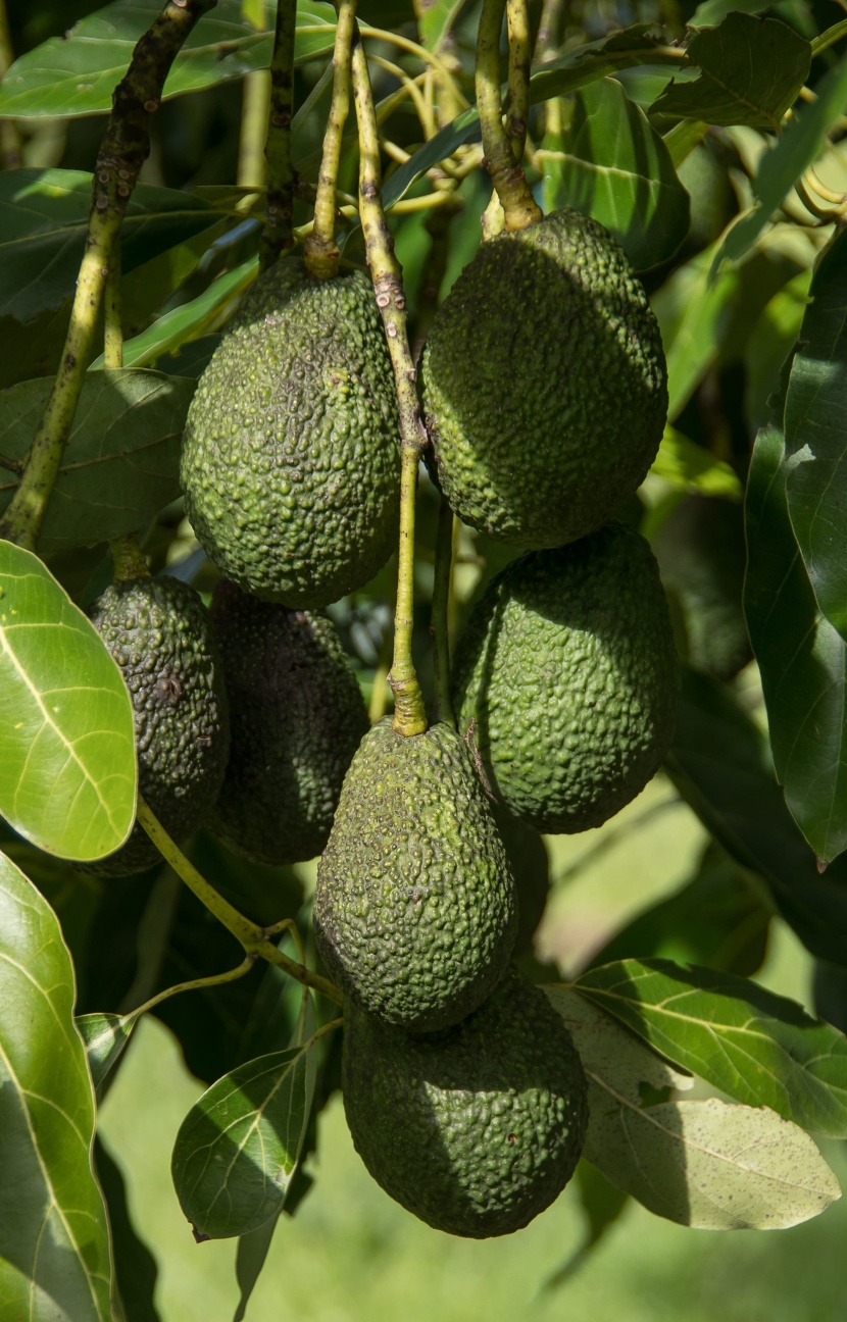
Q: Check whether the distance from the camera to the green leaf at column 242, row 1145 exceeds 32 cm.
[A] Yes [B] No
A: A
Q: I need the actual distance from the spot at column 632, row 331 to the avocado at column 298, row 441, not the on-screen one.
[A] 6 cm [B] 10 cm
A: B
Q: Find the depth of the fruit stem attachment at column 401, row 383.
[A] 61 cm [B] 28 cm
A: A
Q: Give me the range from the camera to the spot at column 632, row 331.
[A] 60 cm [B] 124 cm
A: A
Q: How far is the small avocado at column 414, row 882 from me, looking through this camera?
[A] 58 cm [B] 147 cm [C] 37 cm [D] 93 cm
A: A
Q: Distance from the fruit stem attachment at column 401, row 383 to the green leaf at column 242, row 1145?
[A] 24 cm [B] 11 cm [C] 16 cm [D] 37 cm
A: A
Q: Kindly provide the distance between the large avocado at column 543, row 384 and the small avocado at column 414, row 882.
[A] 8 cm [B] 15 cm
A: B
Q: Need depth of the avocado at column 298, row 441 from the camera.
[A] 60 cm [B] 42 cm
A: A
